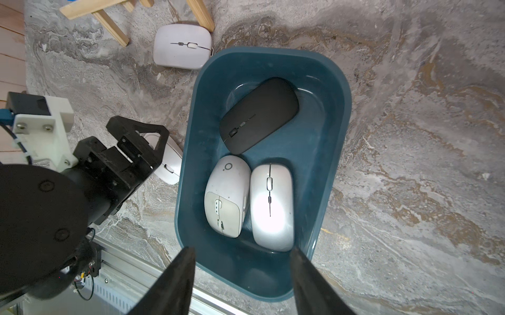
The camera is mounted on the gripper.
The estimated depth of the white mouse at 227,190 from the camera is 9.1 inches.
The white mouse at 227,190 measures 2.4 inches across.
